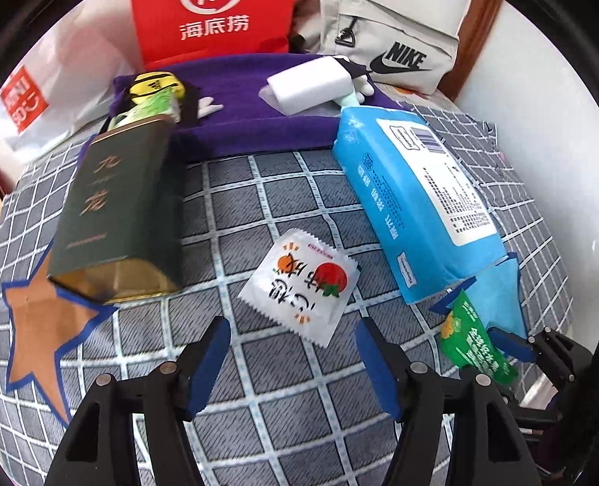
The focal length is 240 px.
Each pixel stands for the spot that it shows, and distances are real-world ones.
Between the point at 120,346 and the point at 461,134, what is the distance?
53.1 cm

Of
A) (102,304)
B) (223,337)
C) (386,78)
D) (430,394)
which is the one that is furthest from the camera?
(386,78)

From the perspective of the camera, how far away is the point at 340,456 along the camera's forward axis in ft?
0.338

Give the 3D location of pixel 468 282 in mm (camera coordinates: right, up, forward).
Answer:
(152, -32, 172)

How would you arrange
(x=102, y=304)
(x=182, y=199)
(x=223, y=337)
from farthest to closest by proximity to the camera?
(x=182, y=199) → (x=102, y=304) → (x=223, y=337)

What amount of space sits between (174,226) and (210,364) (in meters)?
0.099

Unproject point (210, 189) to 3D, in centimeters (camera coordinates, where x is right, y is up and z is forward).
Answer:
(-7.1, 4.5, 17.9)

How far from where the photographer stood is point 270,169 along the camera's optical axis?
0.197 meters

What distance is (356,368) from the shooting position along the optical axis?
0.132 meters

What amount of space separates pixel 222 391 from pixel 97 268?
9.8 centimetres

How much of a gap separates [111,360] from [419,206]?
22.4 cm

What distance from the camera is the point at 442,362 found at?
138mm

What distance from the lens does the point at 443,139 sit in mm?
284

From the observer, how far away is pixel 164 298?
135 millimetres

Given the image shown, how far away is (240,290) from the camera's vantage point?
5.78 inches

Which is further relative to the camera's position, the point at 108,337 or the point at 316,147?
the point at 316,147

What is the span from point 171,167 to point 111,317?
0.375 feet

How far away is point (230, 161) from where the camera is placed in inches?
7.72

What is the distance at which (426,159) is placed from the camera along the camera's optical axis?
150 millimetres

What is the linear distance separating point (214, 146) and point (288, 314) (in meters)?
0.148

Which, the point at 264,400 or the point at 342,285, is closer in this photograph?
the point at 264,400

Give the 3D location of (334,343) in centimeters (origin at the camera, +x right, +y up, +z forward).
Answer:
(2.2, -6.3, 13.9)

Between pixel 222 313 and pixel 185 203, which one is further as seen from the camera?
pixel 185 203
